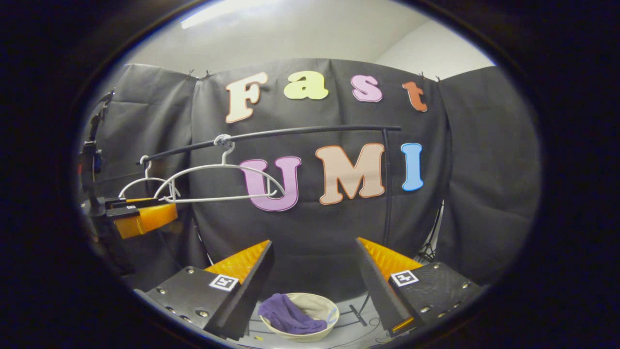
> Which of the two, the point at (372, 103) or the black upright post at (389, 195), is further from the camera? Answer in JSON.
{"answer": "point at (372, 103)"}
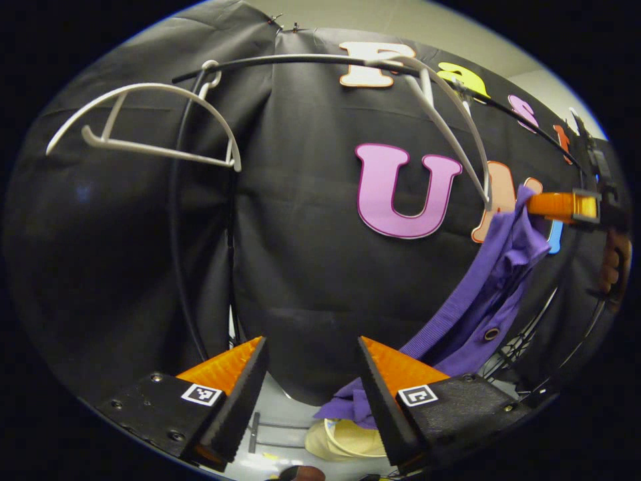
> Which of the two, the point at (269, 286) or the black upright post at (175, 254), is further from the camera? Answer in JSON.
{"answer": "point at (269, 286)"}
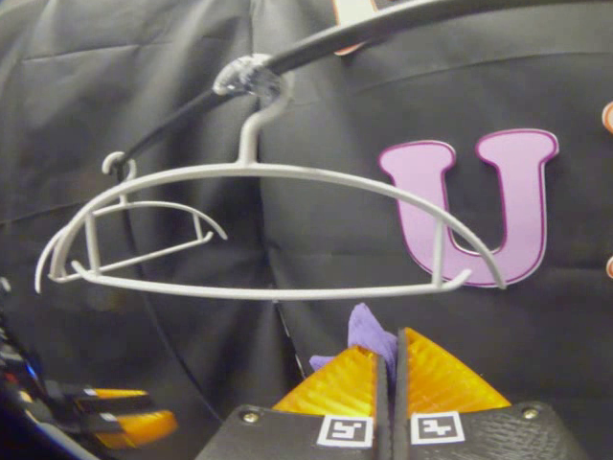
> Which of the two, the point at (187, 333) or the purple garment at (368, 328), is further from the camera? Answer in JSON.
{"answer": "point at (187, 333)"}
